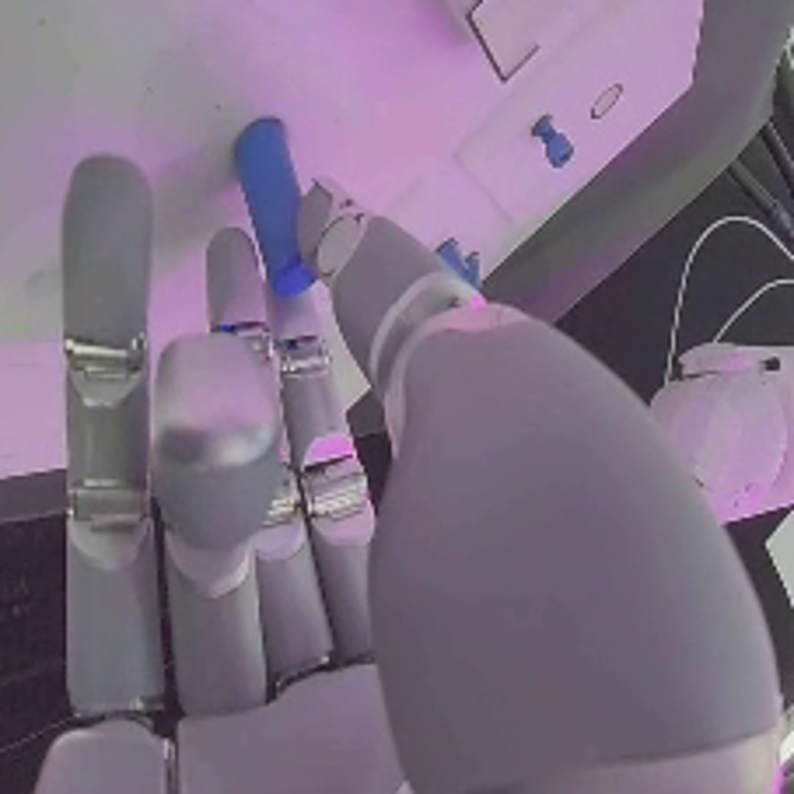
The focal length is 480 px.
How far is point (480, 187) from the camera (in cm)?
24.8
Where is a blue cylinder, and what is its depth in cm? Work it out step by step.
Pixel: (260, 155)
Opposite edges: (255, 125), (294, 292)
Span in the image = √((294 - 255)² + (292 - 125)²) = 171 px
True span ≈ 4.2 cm
Depth = focal length · true span / span in the image = 480 · 4.2 / 171 = 11.8 cm
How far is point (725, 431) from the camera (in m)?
0.272
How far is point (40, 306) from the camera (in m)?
0.125
